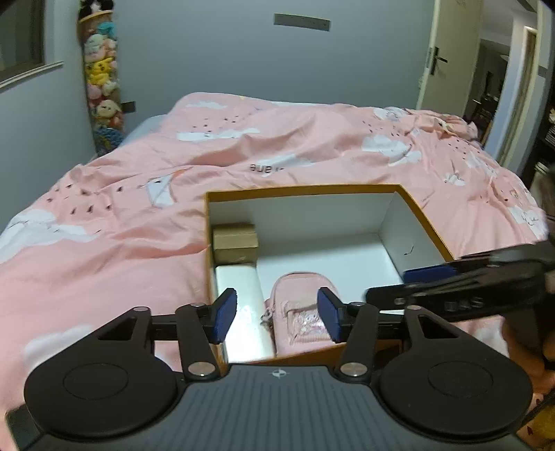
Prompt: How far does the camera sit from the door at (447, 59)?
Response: 1413 mm

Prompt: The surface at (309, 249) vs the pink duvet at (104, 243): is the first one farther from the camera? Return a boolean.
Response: true

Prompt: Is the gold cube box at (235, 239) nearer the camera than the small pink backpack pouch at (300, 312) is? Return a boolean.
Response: false

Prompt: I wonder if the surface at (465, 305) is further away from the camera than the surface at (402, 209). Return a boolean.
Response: false

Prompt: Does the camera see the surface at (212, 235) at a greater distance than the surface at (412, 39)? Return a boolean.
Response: false

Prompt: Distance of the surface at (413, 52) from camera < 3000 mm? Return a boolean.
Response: true

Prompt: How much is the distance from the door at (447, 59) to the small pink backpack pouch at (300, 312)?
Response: 2309 mm

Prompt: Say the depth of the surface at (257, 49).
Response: 1526 mm

